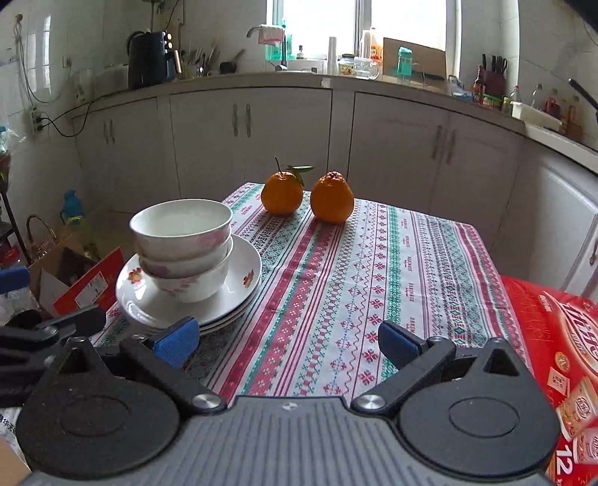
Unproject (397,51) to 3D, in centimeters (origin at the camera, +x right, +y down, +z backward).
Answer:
(55.0, -105.4, -105.6)

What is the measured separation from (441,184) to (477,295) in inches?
32.11

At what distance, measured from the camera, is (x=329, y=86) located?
35.10 inches

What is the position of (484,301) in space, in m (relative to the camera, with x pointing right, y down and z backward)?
(0.297, 0.069, -0.348)

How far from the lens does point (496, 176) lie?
2.956ft

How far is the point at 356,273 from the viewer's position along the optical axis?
0.395m

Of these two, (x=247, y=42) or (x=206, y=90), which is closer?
(x=206, y=90)

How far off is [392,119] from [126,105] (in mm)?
1279

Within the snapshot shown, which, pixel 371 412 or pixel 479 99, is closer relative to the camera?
pixel 371 412

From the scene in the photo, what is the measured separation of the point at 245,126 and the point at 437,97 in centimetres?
78.4

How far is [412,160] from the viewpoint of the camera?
0.992m

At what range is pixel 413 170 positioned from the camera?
3.321ft

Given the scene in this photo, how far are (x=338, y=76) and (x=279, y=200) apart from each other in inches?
27.24

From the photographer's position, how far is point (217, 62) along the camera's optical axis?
1.318 meters

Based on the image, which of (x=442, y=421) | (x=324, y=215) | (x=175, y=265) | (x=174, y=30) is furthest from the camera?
(x=174, y=30)

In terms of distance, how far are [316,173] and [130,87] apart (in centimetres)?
105.5

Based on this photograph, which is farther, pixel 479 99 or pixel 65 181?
pixel 65 181

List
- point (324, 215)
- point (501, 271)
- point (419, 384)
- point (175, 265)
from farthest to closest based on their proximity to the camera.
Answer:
point (501, 271) → point (324, 215) → point (175, 265) → point (419, 384)

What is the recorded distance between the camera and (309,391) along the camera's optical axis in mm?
244

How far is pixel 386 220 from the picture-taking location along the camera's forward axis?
0.537 metres

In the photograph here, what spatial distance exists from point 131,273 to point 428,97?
3.465 ft

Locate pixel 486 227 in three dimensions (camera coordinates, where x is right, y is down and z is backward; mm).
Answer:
(891, -137, -1036)

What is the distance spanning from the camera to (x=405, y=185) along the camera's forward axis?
105.8cm
